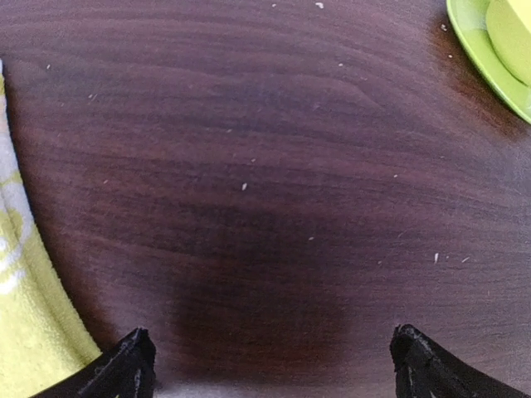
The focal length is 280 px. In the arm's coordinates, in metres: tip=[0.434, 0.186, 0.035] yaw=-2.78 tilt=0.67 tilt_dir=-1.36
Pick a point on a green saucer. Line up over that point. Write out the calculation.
Green saucer: at (467, 12)
Going straight down, the gripper lands at: (268, 334)
Error right in the picture ≈ 0.181 m
Error up in the picture ≈ 0.230 m
Picture right, in the arm's axes = (cos(yaw), sin(yaw)) = (cos(-2.78), sin(-2.78)) = (-0.935, -0.354)
Picture up, in the arm's axes = (-sin(yaw), cos(yaw)) = (0.354, -0.935)
Move = error right × picture right + error up × picture up = 0.181 × (-0.935, -0.354) + 0.230 × (0.354, -0.935) = (-0.088, -0.279) m
New position = tip + move = (0.434, 0.186) + (-0.088, -0.279) = (0.346, -0.093) m
Length of the move = √((-0.088)² + (-0.279)²) = 0.293 m
Lined up before moving (within 0.02 m)? 0.293 ≥ 0.02, so no
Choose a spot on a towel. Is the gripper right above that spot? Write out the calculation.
Towel: at (46, 344)
Going straight down, the gripper lands at: (268, 334)
Error right in the picture ≈ -0.096 m
Error up in the picture ≈ -0.009 m
Picture right, in the arm's axes = (cos(yaw), sin(yaw)) = (cos(-2.78), sin(-2.78)) = (-0.935, -0.354)
Picture up, in the arm's axes = (-sin(yaw), cos(yaw)) = (0.354, -0.935)
Move = error right × picture right + error up × picture up = -0.096 × (-0.935, -0.354) + (-0.009) × (0.354, -0.935) = (0.087, 0.042) m
New position = tip + move = (0.434, 0.186) + (0.087, 0.042) = (0.521, 0.228) m
Length of the move = √(0.087² + 0.042²) = 0.097 m
Lined up (within 0.02 m)? 0.097 ≥ 0.02, so no
